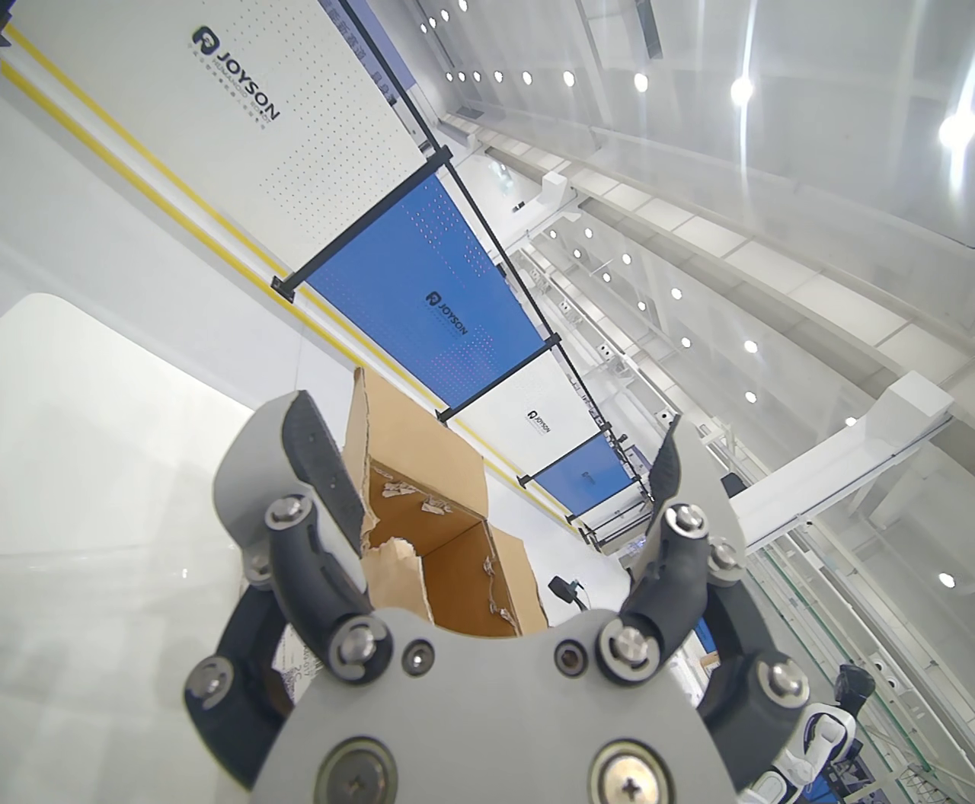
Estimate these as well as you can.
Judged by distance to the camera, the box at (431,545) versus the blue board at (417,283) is closer.
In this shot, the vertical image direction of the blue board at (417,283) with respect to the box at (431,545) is up.
